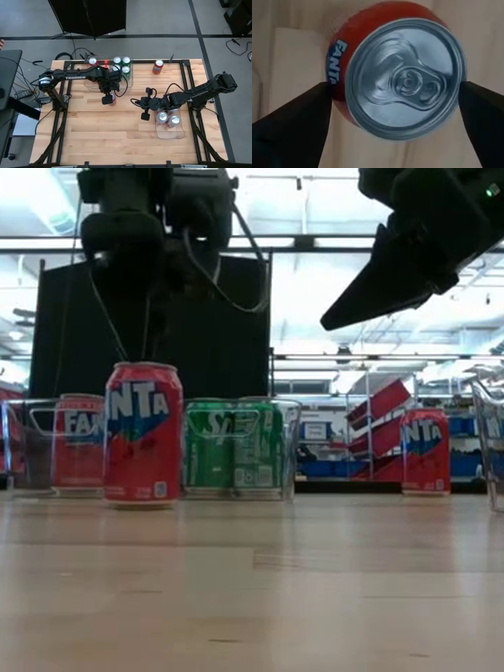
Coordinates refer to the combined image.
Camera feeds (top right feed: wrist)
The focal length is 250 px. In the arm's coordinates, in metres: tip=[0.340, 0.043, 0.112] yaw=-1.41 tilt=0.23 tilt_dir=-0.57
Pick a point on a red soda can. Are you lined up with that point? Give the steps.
Red soda can: pixel (394, 80)
Where the gripper would land: (392, 94)
Gap right in the picture ≈ -0.001 m
Gap up in the picture ≈ 0.008 m
Picture right, in the arm's axes = (cos(yaw), sin(yaw)) = (cos(-1.41), sin(-1.41)) = (0.160, -0.987)
Picture up, in the arm's axes = (-sin(yaw), cos(yaw)) = (0.987, 0.160)
Move = gap right * picture right + gap up * picture up = -0.001 * (0.160, -0.987) + 0.008 * (0.987, 0.160) = (0.008, 0.002) m
Target = tip + move = (0.340, 0.043) + (0.008, 0.002) = (0.348, 0.045) m
Distance to move = sqrt(0.008^2 + 0.002^2) = 0.008 m
Lined up (within 0.02 m)? 0.008 < 0.02, so yes
